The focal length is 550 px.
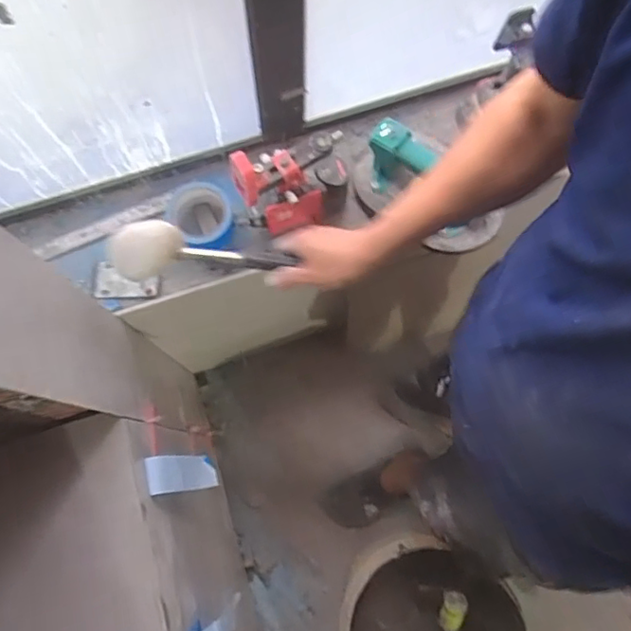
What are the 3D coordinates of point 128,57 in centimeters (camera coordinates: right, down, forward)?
(-21.9, -30.1, 61.3)

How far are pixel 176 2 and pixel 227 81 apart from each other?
0.519ft

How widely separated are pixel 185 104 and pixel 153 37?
13.5 centimetres

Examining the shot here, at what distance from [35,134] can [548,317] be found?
2.114 feet

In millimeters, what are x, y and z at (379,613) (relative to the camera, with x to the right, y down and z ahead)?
(112, 536, 1062)

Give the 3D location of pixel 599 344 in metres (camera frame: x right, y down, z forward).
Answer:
(0.154, 0.014, 0.313)

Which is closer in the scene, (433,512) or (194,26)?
(194,26)

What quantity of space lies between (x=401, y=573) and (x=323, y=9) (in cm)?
92.4

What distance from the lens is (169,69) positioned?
656 mm

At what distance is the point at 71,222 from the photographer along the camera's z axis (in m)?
0.85

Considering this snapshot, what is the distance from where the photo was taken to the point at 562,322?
1.155 ft

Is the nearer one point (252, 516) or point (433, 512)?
point (433, 512)

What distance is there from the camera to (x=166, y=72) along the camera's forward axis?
66.0 centimetres

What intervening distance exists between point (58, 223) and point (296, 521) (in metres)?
0.88

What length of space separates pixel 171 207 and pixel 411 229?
1.453ft

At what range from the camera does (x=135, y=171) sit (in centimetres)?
83.6

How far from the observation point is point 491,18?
775 mm

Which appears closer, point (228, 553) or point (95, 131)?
point (95, 131)

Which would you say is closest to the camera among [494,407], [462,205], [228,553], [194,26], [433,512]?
[494,407]

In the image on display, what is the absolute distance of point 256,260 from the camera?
0.66m

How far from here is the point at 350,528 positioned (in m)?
1.34

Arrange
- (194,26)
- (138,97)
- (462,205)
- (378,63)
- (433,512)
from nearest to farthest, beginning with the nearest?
1. (462,205)
2. (194,26)
3. (138,97)
4. (378,63)
5. (433,512)

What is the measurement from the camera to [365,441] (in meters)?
1.46
